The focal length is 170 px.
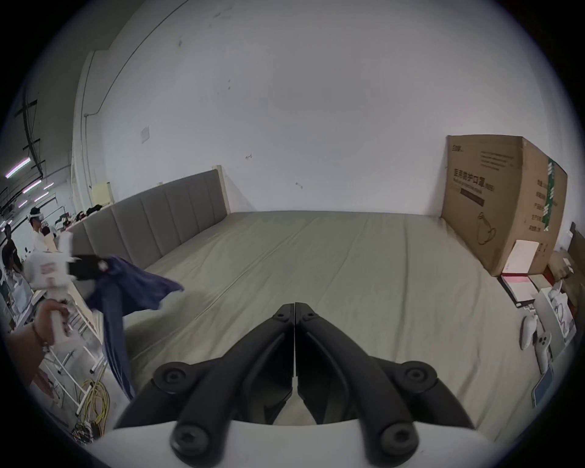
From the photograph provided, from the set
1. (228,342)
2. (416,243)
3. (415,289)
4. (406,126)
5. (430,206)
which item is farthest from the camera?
(430,206)

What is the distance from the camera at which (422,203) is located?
0.84 metres

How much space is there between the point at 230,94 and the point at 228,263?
44.16 inches

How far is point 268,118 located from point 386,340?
119.1cm

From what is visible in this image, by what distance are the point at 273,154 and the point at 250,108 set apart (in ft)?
1.18

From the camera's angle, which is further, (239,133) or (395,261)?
(239,133)

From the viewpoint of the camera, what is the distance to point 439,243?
0.56m

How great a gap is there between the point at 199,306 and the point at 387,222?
0.90 metres

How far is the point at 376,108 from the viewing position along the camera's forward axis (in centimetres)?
70.6

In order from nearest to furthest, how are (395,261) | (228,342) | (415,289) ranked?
(228,342) → (415,289) → (395,261)

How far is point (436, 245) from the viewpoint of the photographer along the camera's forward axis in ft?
1.83

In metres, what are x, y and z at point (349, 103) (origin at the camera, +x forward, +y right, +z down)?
(0.743, 0.316, -0.719)

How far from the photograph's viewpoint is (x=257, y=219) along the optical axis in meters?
1.05

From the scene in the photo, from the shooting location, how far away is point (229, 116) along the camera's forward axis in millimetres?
973

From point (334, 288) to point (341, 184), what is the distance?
2.311 ft

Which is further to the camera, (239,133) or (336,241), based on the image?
(239,133)

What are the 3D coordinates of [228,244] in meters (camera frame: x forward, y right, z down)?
(0.788, -0.307, 0.050)

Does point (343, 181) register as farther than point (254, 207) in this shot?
No

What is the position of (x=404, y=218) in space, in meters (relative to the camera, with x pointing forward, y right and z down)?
(0.836, 0.626, -0.091)

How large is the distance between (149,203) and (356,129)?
3.796 ft

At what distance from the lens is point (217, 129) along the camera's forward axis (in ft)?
3.42

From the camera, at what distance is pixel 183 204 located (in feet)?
2.87

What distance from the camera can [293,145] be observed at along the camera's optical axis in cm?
95.7
